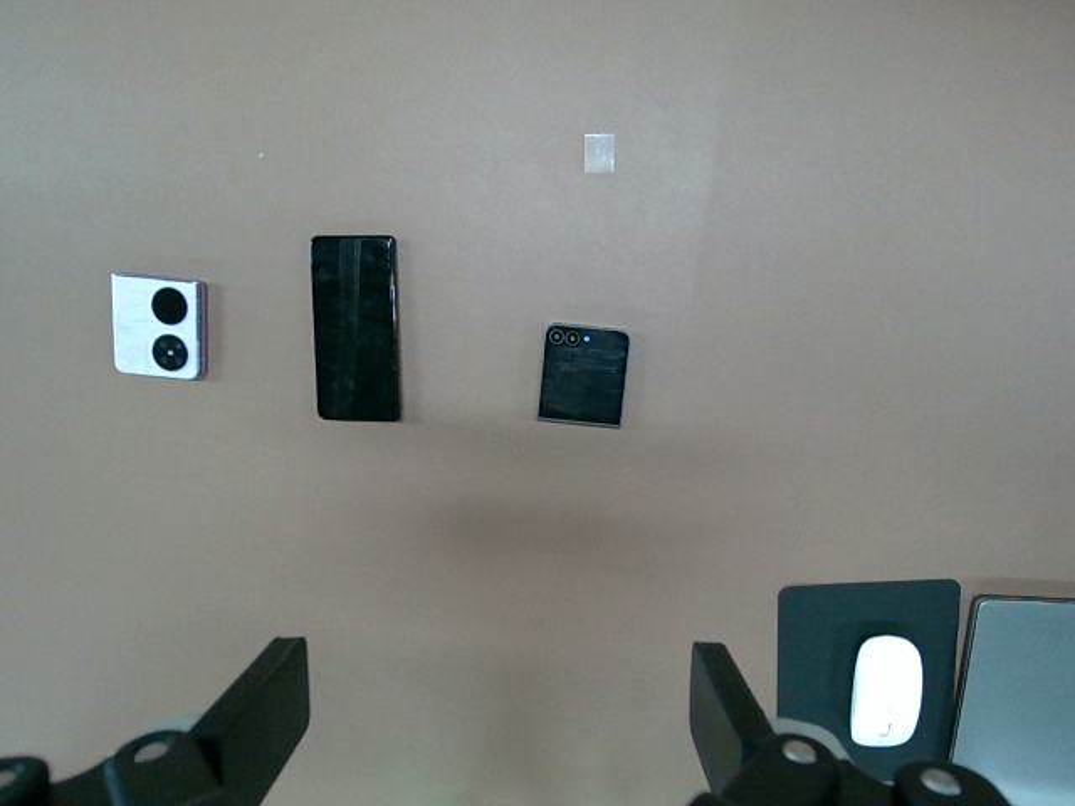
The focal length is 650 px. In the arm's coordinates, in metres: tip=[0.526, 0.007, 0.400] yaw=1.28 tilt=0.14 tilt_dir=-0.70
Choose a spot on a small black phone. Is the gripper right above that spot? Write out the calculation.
Small black phone: at (583, 375)
Spot straight below the gripper: (556, 382)
Gap right in the picture ≈ 0.022 m
Gap up in the picture ≈ 0.006 m
Picture right, in the arm's axes = (cos(yaw), sin(yaw)) = (cos(1.28), sin(1.28)) = (0.287, 0.958)
Picture up, in the arm's axes = (-sin(yaw), cos(yaw)) = (-0.958, 0.287)
Move = gap right × picture right + gap up × picture up = 0.022 × (0.287, 0.958) + 0.006 × (-0.958, 0.287) = (0.001, 0.023) m
New position = tip + move = (0.526, 0.007) + (0.001, 0.023) = (0.527, 0.030) m
Distance to move = √(0.001² + 0.023²) = 0.023 m
Lined up (within 0.02 m)? 0.023 ≥ 0.02, so no
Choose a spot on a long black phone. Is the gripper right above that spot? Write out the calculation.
Long black phone: at (353, 328)
Spot straight below the gripper: (556, 382)
Gap right in the picture ≈ -0.172 m
Gap up in the picture ≈ 0.049 m
Picture right, in the arm's axes = (cos(yaw), sin(yaw)) = (cos(1.28), sin(1.28)) = (0.287, 0.958)
Picture up, in the arm's axes = (-sin(yaw), cos(yaw)) = (-0.958, 0.287)
Move = gap right × picture right + gap up × picture up = -0.172 × (0.287, 0.958) + 0.049 × (-0.958, 0.287) = (-0.096, -0.151) m
New position = tip + move = (0.526, 0.007) + (-0.096, -0.151) = (0.430, -0.144) m
Distance to move = √((-0.096)² + (-0.151)²) = 0.179 m
Lined up (within 0.02 m)? 0.179 ≥ 0.02, so no
